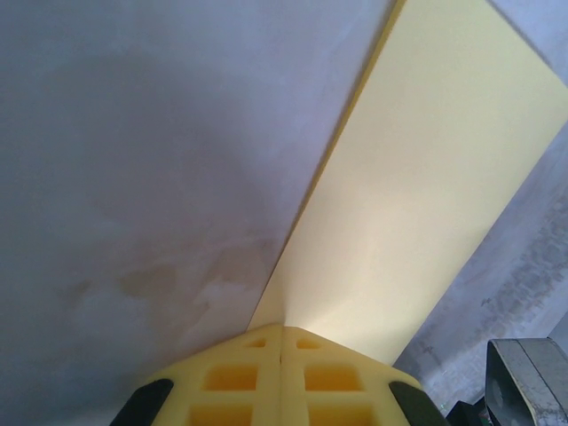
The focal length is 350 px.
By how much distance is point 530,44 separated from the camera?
0.308 ft

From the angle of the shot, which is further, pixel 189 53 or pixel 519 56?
pixel 519 56

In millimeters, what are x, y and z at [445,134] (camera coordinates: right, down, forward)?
(45, -22, 92)

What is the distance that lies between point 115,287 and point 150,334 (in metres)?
0.015

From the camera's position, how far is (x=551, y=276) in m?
0.290

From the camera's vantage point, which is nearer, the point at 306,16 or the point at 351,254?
the point at 306,16

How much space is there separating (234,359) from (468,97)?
0.086 meters

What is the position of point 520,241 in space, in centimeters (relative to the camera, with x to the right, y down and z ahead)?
(12.9, 1.4, 18.4)

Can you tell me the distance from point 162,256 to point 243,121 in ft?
0.089

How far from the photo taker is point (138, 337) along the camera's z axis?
0.067 meters

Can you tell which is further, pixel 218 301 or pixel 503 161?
pixel 503 161

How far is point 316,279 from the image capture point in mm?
92

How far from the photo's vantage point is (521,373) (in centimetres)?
12.4

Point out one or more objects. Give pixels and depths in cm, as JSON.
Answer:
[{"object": "paper", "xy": [417, 177], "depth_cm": 9.5}]

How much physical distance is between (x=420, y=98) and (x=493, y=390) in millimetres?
129

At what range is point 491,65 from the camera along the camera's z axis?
0.089 metres

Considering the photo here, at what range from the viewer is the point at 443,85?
0.082 meters

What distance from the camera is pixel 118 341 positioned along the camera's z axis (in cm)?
6.5
